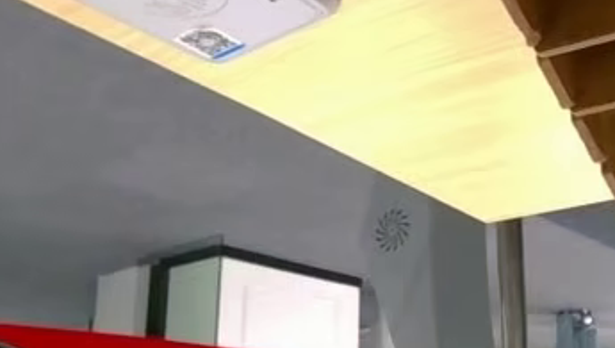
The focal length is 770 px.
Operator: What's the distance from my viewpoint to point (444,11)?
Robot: 0.38 meters.
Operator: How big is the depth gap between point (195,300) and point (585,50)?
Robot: 3.67 meters.
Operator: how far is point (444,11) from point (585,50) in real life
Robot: 0.16 meters.
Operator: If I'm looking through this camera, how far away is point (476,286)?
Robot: 1.58 meters.
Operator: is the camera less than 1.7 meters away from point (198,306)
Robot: No.
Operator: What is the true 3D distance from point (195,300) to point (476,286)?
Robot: 2.52 meters.
